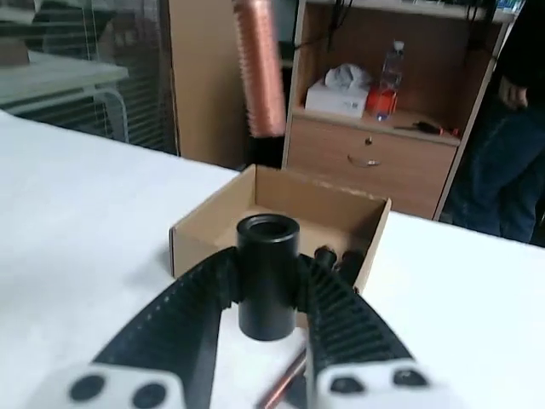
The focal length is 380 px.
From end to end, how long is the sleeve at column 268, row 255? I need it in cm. about 4.4 cm
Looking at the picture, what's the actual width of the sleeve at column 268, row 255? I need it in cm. about 1.7 cm
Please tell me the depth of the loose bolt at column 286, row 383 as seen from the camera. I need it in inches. about 9.3 in
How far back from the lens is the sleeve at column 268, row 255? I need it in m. about 0.121 m
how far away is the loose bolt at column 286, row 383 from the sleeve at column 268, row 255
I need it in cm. about 14.8 cm
